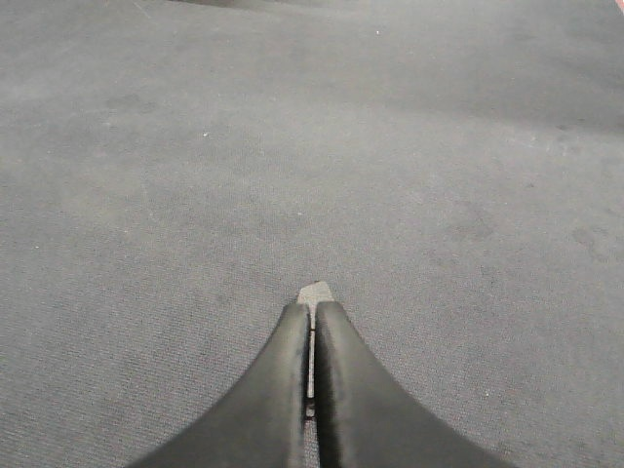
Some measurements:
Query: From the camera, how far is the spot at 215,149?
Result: 54.1 centimetres
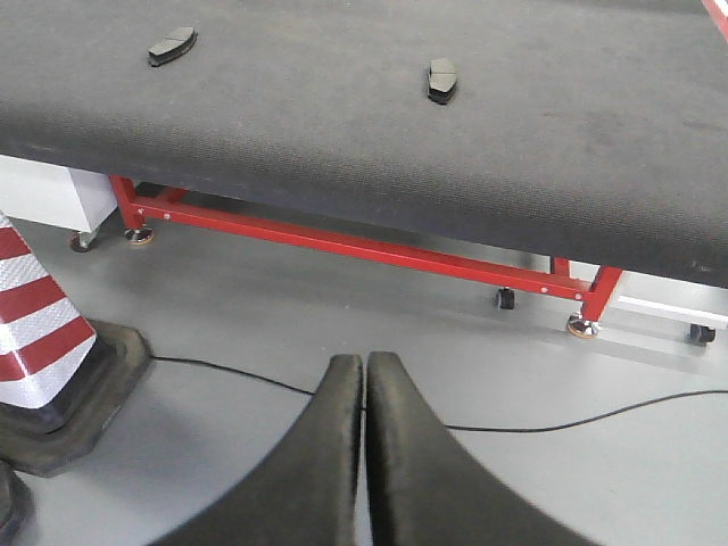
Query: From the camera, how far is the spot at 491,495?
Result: 6.8 centimetres
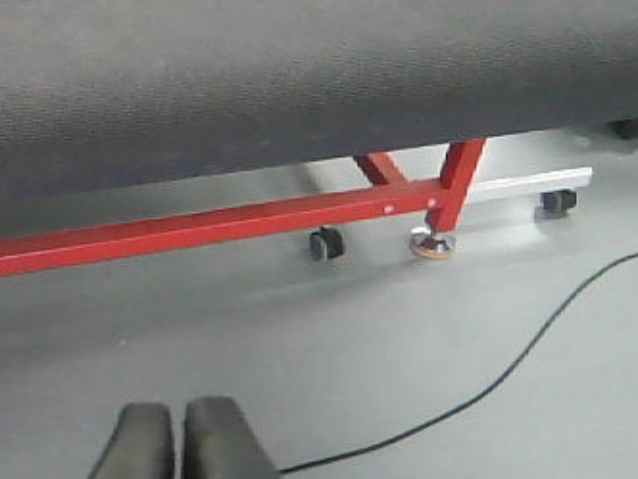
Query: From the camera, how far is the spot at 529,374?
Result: 157.2 centimetres
